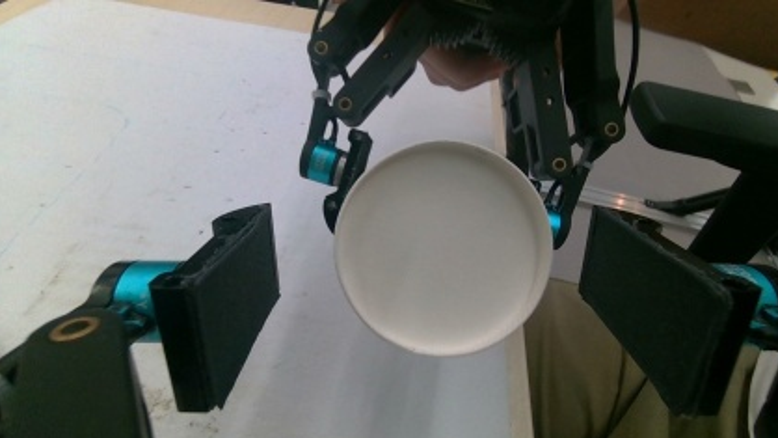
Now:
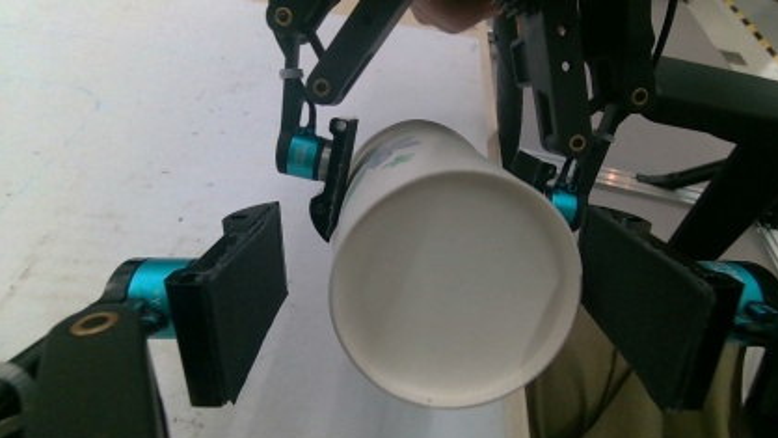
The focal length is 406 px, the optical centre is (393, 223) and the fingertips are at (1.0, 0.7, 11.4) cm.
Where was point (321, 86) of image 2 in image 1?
[344, 103]
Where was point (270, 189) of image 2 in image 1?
[286, 204]
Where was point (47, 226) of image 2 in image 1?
[76, 235]
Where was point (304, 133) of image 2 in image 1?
[326, 144]
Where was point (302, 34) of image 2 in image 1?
[334, 64]
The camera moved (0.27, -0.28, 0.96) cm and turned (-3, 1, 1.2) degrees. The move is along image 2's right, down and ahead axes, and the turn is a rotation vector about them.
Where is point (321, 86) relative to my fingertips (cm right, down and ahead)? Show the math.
Same point in image 1: (344, 103)
Lens distortion: small, but the point shifts too little to triangulate reliably
Depth by eye ≈ 12.3 cm
Right of the camera = (x − centre x) × depth / focal length = (321 − 393) × 12.3 / 406 = -2.2 cm
Down from the camera = (y − centre y) × depth / focal length = (86 − 223) × 12.3 / 406 = -4.2 cm
Offset = (right, down, depth) − fingertips = (-2.2, -4.2, 12.3) − (1.0, 0.7, 11.4) = (-3.2, -4.9, 0.9) cm
Between the fingers? no
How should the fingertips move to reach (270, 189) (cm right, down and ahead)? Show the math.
Same point in image 1: (286, 204)
Lens distortion: small
Corrected for the turn = (286, 204) rotated by (3, -1, -1.2) degrees = (277, 185)
Shift in x = 277 − 270 = 7 px, too small to triangulate
Depth by eye ≈ 27.5 cm
Right of the camera = (x − centre x) × depth / focal length = (270 − 393) × 27.5 / 406 = -8.3 cm
Down from the camera = (y − centre y) × depth / focal length = (189 − 223) × 27.5 / 406 = -2.3 cm
Offset = (right, down, depth) − fingertips = (-8.3, -2.3, 27.5) − (1.0, 0.7, 11.4) = (-9.3, -3.0, 16.1) cm
Between the fingers? no
